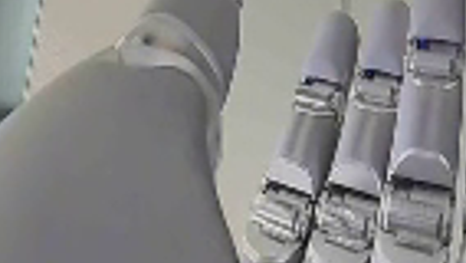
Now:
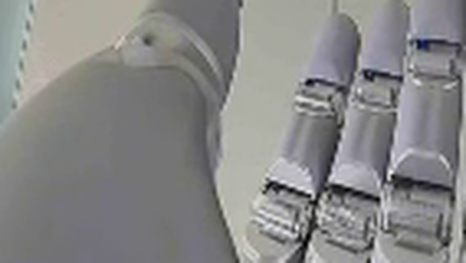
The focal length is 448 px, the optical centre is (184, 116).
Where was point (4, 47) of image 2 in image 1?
[16, 28]
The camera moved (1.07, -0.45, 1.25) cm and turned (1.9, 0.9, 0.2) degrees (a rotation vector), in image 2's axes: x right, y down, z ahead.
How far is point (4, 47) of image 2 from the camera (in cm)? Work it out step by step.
Same point in image 1: (16, 28)
Lens distortion: too large to triangulate
Depth ~ 134.6 cm
